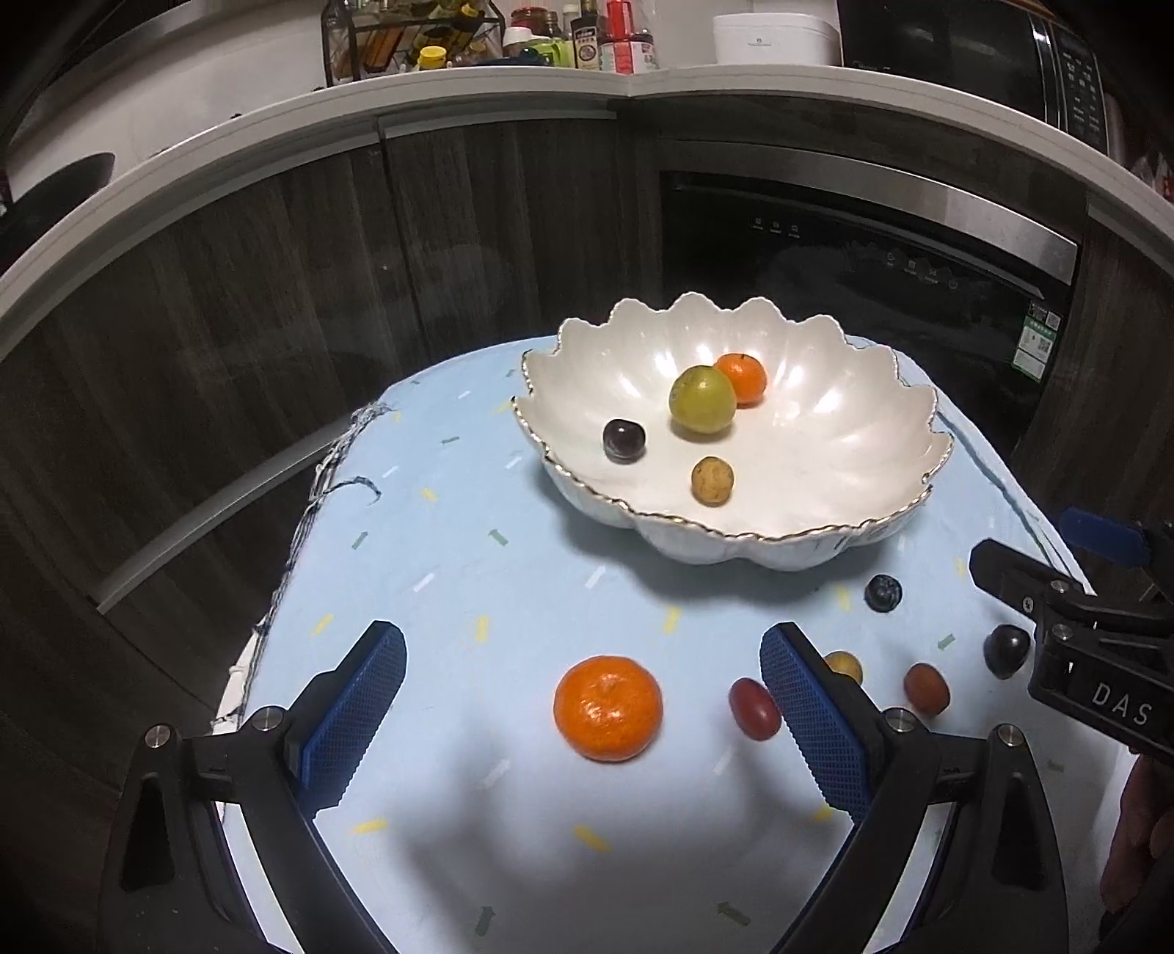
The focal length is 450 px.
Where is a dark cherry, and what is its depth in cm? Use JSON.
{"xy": [625, 439], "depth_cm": 29.1}
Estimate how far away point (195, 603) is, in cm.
43.6
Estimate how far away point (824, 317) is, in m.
0.316
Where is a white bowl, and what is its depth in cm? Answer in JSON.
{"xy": [837, 455], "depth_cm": 28.7}
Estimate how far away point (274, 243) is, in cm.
33.1
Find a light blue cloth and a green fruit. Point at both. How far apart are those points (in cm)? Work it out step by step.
Light blue cloth: at (467, 809), depth ≈ 15.3 cm
Green fruit: at (703, 402), depth ≈ 28.8 cm
Offset across the image ≈ 23.5 cm
Depth offset = 28.8 − 15.3 = 13.5 cm
Distance = √(offset across the image² + depth offset²) = √(23.5² + 13.5²) = 27.1 cm
